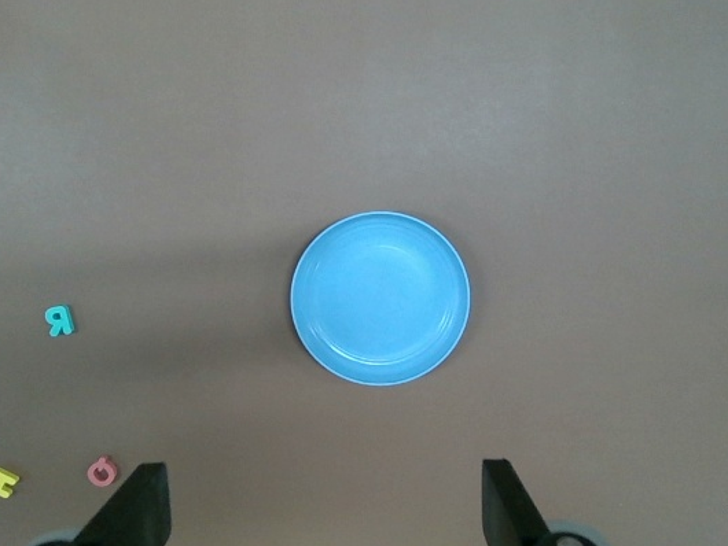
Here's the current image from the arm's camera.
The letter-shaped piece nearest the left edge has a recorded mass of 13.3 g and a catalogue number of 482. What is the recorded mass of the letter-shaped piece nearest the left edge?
Its recorded mass is 13.3 g.
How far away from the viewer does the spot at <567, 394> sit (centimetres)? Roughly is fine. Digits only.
63
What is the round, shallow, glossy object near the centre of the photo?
A plate
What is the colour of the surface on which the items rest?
Greyish brown
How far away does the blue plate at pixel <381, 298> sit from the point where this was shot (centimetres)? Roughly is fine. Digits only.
60
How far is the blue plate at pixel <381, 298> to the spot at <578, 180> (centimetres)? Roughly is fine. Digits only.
25
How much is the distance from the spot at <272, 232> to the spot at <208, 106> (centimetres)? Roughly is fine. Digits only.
15
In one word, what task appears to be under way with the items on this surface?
Sorting
